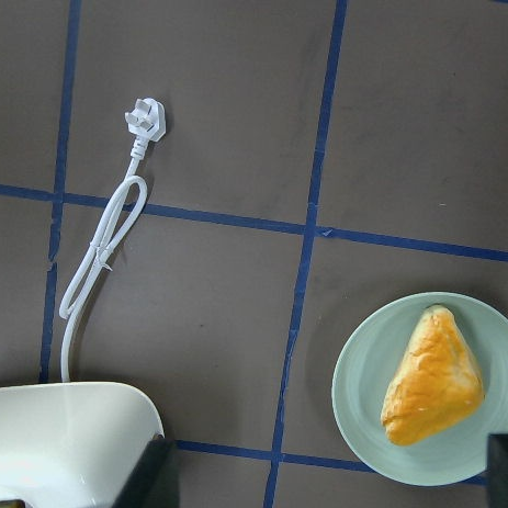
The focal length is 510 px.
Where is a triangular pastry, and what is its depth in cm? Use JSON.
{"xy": [436, 388], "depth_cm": 46.7}
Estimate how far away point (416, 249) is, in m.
0.50
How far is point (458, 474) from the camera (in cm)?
51.0
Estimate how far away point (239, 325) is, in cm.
51.0
